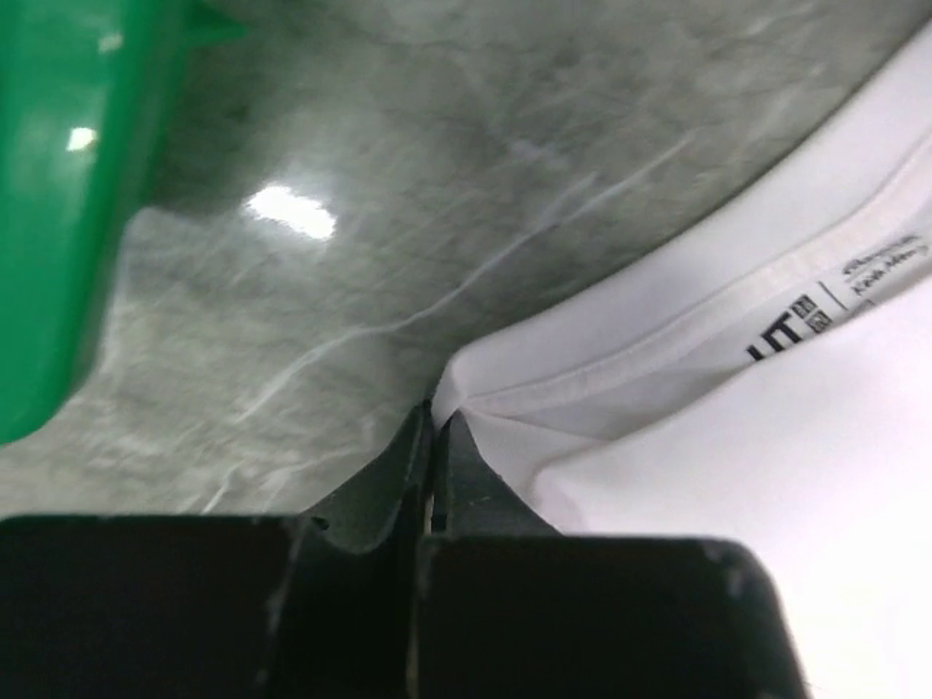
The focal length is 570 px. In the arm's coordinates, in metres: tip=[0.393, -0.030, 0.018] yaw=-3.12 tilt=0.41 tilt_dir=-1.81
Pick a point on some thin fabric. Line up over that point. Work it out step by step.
Thin fabric: at (733, 392)
Spot straight below the gripper: (439, 404)
Gap right in the image ≈ 0.077 m
Gap up in the image ≈ 0.006 m
Image right, in the arm's axes = (cos(yaw), sin(yaw)) = (cos(-3.12), sin(-3.12)) = (-1.000, -0.022)
Image up, in the arm's axes = (-sin(yaw), cos(yaw)) = (0.022, -1.000)
Move = gap right × image right + gap up × image up = 0.077 × (-1.000, -0.022) + 0.006 × (0.022, -1.000) = (-0.077, -0.008) m
Target = tip + move = (0.393, -0.030) + (-0.077, -0.008) = (0.316, -0.038) m
Distance to move = √((-0.077)² + (-0.008)²) = 0.077 m
Lined up before moving (within 0.02 m)? 0.077 ≥ 0.02, so no
